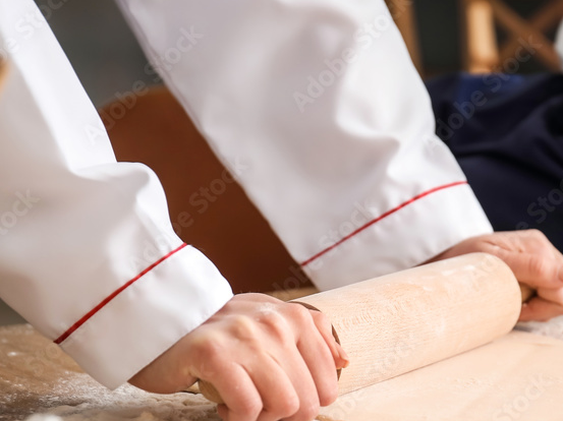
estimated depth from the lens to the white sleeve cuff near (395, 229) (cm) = 103.3
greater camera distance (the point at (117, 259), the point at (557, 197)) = point at (557, 197)
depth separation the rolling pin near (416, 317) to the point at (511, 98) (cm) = 54.0
